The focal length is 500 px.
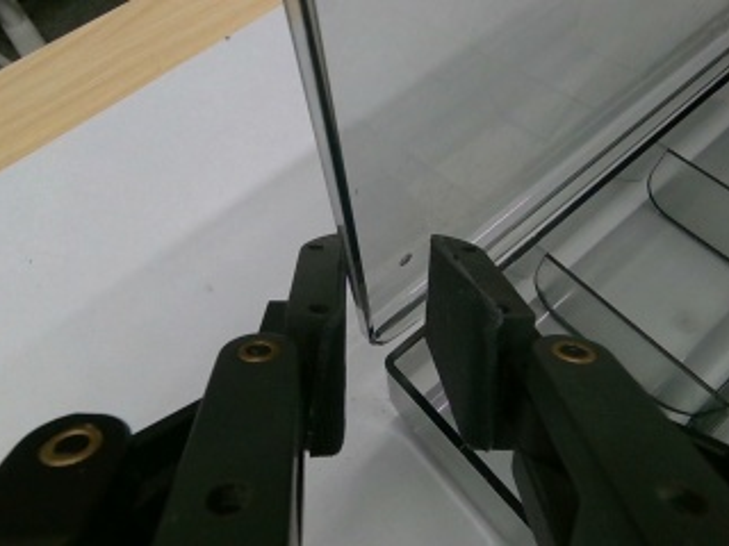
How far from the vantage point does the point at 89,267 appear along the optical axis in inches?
7.25

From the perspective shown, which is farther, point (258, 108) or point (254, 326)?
point (258, 108)

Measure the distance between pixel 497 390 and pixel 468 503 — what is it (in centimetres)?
7.6

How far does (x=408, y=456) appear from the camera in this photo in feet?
0.49

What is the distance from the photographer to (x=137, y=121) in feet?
0.71

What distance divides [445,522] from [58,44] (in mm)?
315

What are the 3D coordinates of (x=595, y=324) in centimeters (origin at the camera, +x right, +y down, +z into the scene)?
(7.5, 1.7, 16.2)

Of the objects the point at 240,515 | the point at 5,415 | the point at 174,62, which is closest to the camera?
the point at 240,515

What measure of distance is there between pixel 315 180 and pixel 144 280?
0.07m

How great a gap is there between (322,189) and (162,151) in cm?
7.3

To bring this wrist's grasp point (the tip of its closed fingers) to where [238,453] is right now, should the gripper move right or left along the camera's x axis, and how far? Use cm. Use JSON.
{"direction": "left", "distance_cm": 2.1}

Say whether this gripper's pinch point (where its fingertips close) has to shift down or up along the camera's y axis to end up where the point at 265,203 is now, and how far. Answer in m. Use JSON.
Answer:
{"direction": "up", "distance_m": 0.029}

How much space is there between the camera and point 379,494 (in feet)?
0.47

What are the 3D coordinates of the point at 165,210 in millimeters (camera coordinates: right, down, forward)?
(-79, -25, 194)

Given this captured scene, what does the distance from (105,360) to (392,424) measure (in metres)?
0.10

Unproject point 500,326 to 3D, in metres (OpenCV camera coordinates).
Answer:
(0.021, 0.009, 0.079)

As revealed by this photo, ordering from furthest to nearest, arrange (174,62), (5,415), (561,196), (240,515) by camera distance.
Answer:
(174,62), (5,415), (561,196), (240,515)

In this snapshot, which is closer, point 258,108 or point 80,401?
point 80,401

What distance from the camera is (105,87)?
0.851ft

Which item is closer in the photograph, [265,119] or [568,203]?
[568,203]

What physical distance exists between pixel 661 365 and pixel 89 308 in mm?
194

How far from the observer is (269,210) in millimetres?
192

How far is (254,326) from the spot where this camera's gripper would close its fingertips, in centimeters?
7.6

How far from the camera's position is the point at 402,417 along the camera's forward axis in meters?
0.15

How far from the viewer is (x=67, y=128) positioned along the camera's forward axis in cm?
24.7

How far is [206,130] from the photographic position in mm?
212

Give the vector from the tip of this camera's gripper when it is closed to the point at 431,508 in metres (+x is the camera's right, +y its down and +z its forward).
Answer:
(0.012, 0.066, 0.030)
